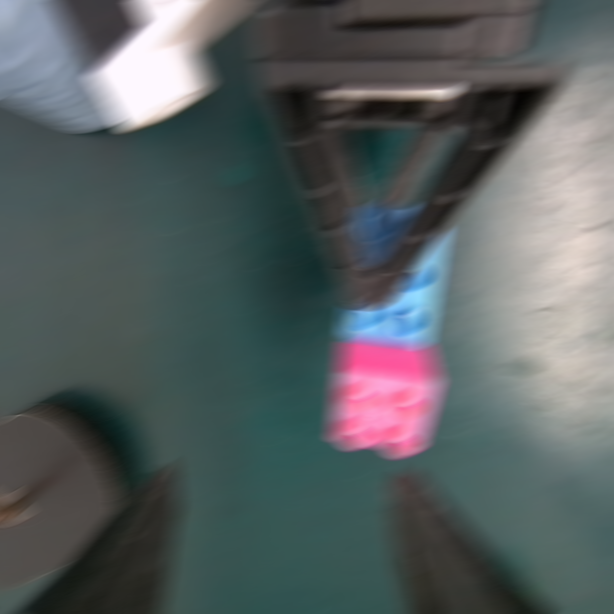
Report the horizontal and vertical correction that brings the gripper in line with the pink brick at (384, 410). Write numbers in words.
Right: three centimetres, then up: zero centimetres
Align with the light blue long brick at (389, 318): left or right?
Right
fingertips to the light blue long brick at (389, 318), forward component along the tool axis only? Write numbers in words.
Five centimetres
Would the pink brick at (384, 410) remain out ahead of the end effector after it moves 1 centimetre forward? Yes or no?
Yes
